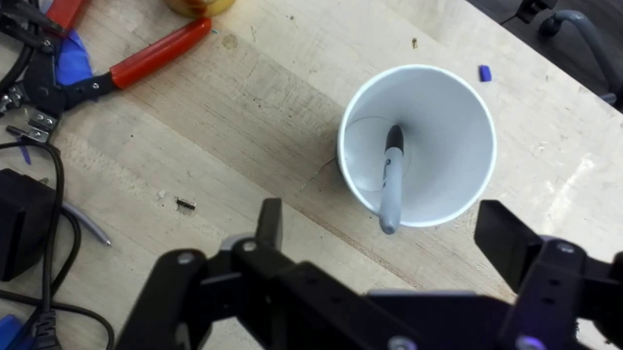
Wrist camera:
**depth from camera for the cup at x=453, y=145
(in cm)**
23.2 cm

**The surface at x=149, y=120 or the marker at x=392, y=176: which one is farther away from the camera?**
The surface at x=149, y=120

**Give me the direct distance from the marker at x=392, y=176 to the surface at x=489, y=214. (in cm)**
6.6 cm

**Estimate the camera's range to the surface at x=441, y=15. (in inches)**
12.1 in

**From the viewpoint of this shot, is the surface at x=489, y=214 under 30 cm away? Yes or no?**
Yes

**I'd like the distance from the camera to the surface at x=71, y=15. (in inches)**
10.8 in

